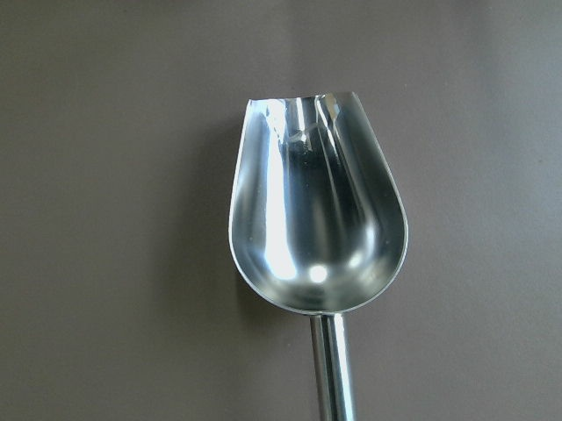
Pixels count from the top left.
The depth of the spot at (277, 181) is 25.0 cm.
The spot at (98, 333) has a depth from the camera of 25.4 cm.
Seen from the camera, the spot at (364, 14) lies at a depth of 28.8 cm.
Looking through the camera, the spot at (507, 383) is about 24.5 cm away.
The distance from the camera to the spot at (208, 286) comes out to 25.8 cm.
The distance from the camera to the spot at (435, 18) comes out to 28.7 cm.
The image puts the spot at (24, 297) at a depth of 25.8 cm.
